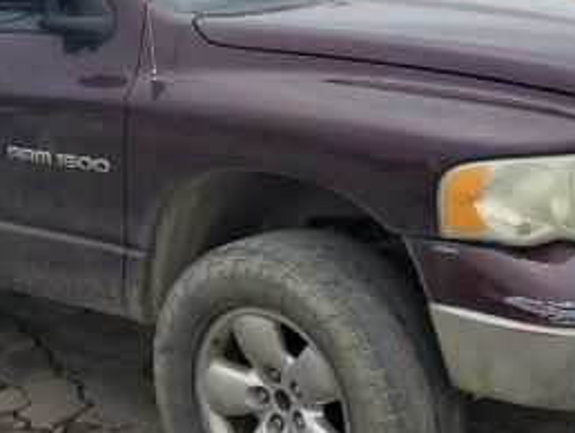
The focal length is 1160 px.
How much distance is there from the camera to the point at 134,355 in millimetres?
4694

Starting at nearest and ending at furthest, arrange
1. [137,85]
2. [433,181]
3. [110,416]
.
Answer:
1. [433,181]
2. [137,85]
3. [110,416]

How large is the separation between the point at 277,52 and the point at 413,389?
3.13ft

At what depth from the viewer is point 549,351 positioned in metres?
2.68

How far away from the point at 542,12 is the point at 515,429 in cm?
146

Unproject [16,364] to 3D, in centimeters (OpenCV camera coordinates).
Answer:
(-109, 59, 461)

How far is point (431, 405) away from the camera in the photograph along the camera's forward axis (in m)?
2.86

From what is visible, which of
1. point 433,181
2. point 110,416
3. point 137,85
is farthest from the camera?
point 110,416

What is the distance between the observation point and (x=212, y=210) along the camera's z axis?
11.1 ft

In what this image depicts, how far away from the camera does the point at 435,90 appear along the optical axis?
112 inches

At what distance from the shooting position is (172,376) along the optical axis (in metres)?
3.26

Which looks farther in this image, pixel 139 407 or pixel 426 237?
pixel 139 407

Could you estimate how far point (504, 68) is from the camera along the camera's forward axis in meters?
2.83

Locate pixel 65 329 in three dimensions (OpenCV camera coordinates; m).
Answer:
(-0.96, 0.49, 4.97)

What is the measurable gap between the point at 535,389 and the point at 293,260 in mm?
671

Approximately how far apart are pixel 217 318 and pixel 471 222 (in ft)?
2.59

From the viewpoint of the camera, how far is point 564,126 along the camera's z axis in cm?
272

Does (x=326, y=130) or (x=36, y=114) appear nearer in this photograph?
(x=326, y=130)

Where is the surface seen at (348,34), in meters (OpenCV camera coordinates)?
(0.16, -0.48, 3.07)

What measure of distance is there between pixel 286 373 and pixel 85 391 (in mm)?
1525

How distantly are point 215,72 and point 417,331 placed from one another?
0.90 m

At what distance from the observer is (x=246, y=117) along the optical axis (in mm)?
3057

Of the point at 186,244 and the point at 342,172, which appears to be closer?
the point at 342,172
